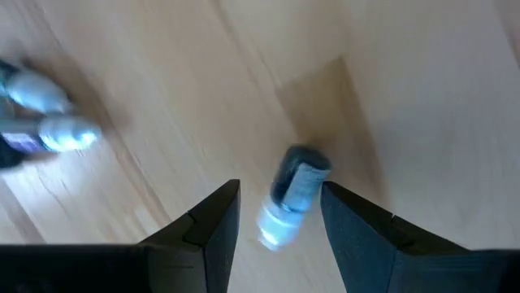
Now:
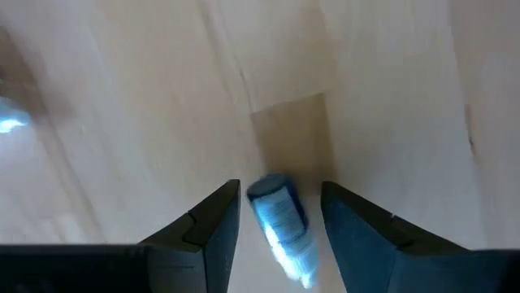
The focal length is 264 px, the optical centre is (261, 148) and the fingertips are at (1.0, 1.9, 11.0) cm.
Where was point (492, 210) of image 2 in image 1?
out of view
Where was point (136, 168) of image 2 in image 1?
[187, 160]
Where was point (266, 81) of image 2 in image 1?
[284, 58]
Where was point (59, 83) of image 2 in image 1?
[118, 99]
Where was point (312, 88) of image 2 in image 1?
[329, 54]
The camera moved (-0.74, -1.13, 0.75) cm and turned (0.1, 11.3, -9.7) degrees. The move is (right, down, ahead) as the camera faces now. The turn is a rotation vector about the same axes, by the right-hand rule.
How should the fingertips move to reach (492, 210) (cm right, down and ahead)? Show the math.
Same point in image 1: out of view, so can't triangulate
Estimated depth ≈ 10.7 cm
Right of the camera = (x - centre x) * depth / focal length = (492 - 261) * 10.7 / 264 = 9.4 cm
Down from the camera = (y - centre y) * depth / focal length = (210 - 148) * 10.7 / 264 = 2.5 cm
Offset = (right, down, depth) - fingertips = (9.4, 2.5, 10.7) - (1.0, 1.9, 11.0) = (8.4, 0.6, -0.3) cm
If I closed now, would that point be between the fingertips? no
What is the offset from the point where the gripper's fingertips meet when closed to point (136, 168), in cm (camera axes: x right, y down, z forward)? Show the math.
Same point in image 1: (187, 160)
Lens distortion: small
With the camera's turn undone = (187, 160) rotated by (-0.1, -11.3, 9.7) degrees = (126, 143)
Disparity in y = 143 - 168 = -25 px
Pixels from centre = 143 - 148 = -5 px
Depth = (focal length * move down - pixels from centre * move ahead) / disparity = (264 * (-1.13) - (-5) * 0.75) / (-25) = (-298.32 - (-3.75)) / (-25) = -294.57 / (-25) = 11.8 cm
Right of the camera = (x - centre x) * depth / focal length = (136 - 261) * 11.8 / 264 = -5.6 cm
Down from the camera = (y - centre y) * depth / focal length = (168 - 148) * 11.8 / 264 = 0.9 cm
Offset = (right, down, depth) - fingertips = (-5.6, 0.9, 11.8) - (1.0, 1.9, 11.0) = (-6.6, -1.0, 0.8) cm
If I closed now, would that point be between the fingertips? no
